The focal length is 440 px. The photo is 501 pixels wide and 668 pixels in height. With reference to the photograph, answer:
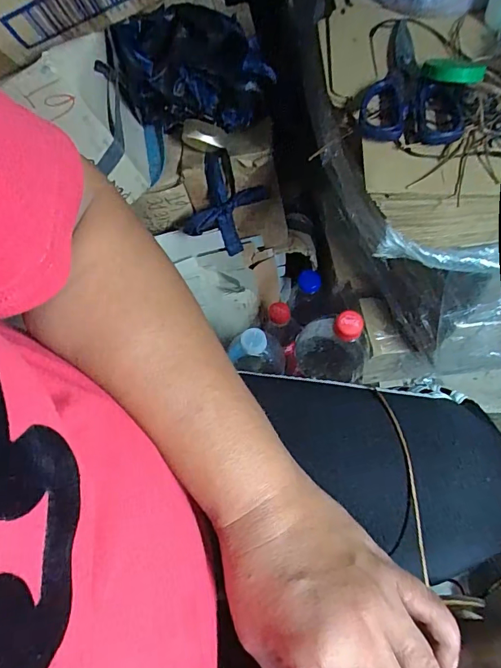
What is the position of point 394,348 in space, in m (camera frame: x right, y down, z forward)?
(0.183, 0.019, 0.563)

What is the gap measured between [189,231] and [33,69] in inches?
8.57

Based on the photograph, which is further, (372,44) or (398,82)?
(372,44)

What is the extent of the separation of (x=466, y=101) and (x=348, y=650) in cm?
40.3

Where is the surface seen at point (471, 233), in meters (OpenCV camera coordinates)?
(0.182, -0.083, 0.365)

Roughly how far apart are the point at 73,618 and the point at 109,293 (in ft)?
0.48

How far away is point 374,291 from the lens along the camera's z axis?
23.68 inches

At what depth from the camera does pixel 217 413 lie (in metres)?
0.23

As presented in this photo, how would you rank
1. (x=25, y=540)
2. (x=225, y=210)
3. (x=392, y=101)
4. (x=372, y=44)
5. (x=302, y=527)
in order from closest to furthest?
(x=25, y=540) < (x=302, y=527) < (x=392, y=101) < (x=372, y=44) < (x=225, y=210)

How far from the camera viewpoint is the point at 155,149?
20.96 inches

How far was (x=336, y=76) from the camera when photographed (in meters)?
0.41

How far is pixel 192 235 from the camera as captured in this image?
21.10 inches

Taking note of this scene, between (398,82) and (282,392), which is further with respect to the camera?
(398,82)

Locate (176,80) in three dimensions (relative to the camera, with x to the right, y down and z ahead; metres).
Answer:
(-0.081, -0.277, 0.486)

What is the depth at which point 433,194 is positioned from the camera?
348 mm

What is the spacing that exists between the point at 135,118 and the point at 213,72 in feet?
0.36

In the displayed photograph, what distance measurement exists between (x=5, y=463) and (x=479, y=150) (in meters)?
0.40

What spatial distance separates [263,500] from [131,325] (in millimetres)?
113

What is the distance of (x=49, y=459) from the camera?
14.4cm

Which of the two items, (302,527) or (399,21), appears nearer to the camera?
(302,527)

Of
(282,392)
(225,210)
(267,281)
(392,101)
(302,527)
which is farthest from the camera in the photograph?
(267,281)

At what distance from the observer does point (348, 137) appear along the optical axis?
383 millimetres

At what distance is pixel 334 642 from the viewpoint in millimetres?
188
